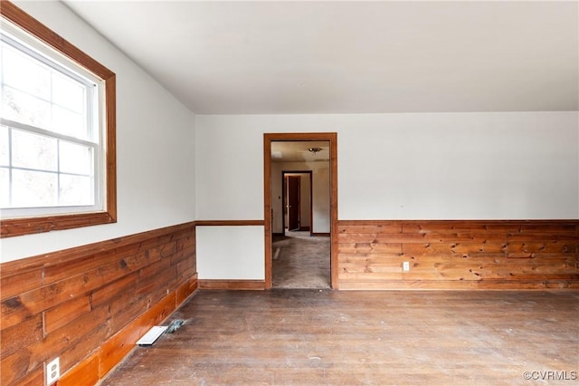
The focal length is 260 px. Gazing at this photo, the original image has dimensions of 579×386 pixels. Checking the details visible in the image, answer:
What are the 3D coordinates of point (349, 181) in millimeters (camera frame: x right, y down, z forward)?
(805, -151, 3518)

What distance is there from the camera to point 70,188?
1622mm

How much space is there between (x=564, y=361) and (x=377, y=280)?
5.70 ft

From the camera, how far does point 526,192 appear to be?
3467 millimetres

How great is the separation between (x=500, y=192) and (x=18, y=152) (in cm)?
467

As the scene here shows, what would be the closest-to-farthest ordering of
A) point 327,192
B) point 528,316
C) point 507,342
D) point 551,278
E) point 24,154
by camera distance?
point 24,154 → point 507,342 → point 528,316 → point 551,278 → point 327,192

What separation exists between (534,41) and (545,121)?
7.68 feet

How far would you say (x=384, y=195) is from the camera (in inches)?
138

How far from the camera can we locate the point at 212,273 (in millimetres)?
3521

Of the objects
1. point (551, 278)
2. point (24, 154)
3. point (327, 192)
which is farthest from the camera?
point (327, 192)

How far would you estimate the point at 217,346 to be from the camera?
2150 millimetres

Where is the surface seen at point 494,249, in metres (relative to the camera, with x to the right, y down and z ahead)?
(2.68, 0.74, 3.44)

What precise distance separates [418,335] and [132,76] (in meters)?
3.27

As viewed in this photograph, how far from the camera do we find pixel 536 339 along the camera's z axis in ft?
7.31

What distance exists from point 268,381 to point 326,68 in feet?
7.89

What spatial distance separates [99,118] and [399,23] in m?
2.08

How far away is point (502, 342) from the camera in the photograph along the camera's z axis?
7.14ft

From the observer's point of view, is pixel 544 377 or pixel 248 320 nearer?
pixel 544 377

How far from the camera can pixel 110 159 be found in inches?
74.2

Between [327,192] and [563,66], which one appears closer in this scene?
[563,66]

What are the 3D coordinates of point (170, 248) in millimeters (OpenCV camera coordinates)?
(-1262, 590, 2791)

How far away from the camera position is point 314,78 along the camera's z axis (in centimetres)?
242

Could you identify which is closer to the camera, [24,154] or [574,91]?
[24,154]
